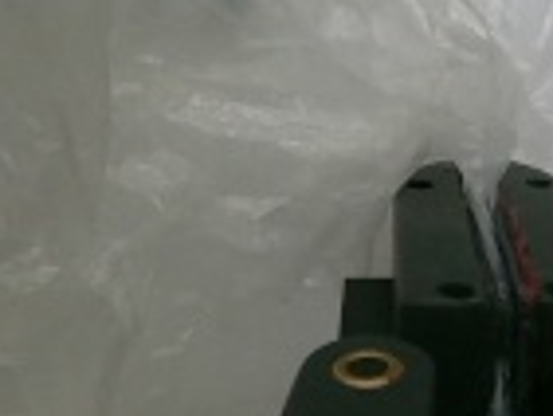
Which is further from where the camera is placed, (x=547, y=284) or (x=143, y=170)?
(x=143, y=170)

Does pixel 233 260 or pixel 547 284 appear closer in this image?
pixel 547 284

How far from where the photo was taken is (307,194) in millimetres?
150

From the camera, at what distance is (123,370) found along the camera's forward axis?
0.14 m

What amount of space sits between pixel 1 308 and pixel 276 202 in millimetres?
48

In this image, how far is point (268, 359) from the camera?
0.447ft

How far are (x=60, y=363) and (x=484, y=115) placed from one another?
0.08m

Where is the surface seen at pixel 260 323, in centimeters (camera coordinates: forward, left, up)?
(14.0, 0.2, -1.9)

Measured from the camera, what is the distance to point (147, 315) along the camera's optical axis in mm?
142

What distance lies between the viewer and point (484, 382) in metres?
0.08

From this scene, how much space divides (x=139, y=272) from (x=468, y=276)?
7.8 cm

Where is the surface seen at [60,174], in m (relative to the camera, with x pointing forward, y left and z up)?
(0.165, 0.040, 0.006)

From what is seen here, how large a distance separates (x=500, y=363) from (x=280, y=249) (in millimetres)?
67

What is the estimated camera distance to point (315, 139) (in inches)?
6.13

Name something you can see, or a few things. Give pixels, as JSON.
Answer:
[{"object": "plastic bag", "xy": [45, 84]}]

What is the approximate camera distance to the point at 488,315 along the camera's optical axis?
7.9 cm

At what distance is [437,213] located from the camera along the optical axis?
0.10m
